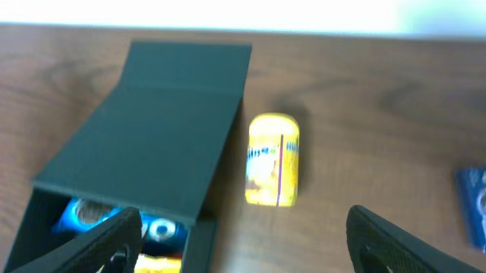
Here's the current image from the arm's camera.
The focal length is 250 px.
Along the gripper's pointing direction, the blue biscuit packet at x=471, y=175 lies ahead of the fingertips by 5.4 inches.
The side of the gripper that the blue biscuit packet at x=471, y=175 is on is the right.
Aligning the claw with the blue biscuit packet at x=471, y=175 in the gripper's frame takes 9.2 inches to the right and 2.7 inches down.
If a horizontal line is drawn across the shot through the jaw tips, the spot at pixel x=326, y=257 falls below it.
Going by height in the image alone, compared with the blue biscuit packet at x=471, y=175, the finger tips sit lower.
